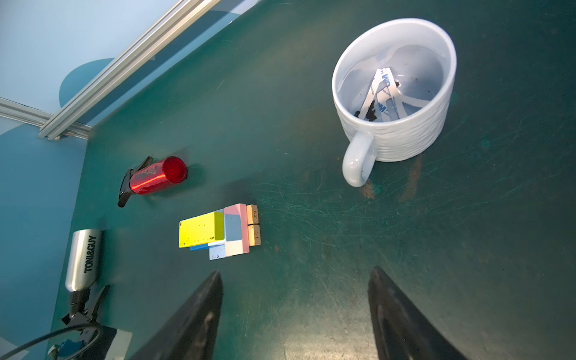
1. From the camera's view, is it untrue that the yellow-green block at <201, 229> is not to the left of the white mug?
Yes.
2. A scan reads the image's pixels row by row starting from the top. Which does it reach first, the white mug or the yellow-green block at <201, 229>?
The white mug.
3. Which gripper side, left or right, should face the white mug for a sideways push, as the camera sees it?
Right.
